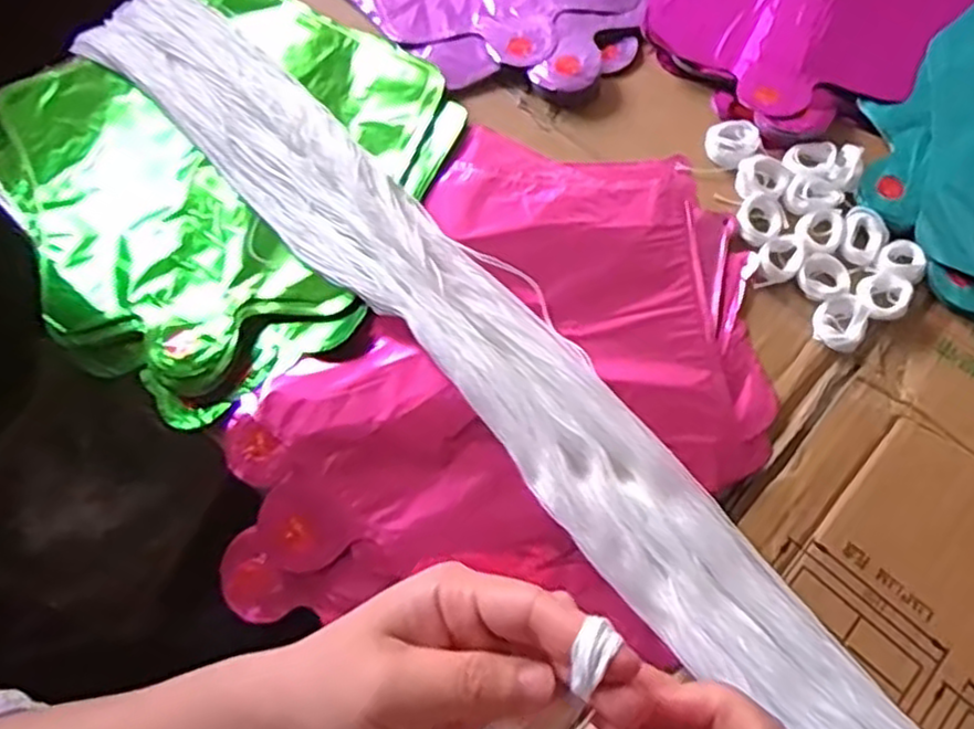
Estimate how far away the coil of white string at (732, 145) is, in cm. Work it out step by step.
Edges: (703, 145), (762, 145)
Actual span ≈ 3.4 cm
Apparent span = 762 − 703 = 59 px
Focal length ≈ 780 px
Distance = focal length × actual span ÷ apparent span = 780 × 3.4 ÷ 59 = 44.9 cm
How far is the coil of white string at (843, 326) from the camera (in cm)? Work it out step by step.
Edges: (843, 292), (843, 353)
Actual span ≈ 3.2 cm
Apparent span = 353 − 292 = 61 px
Distance = focal length × actual span ÷ apparent span = 780 × 3.2 ÷ 61 = 40.9 cm
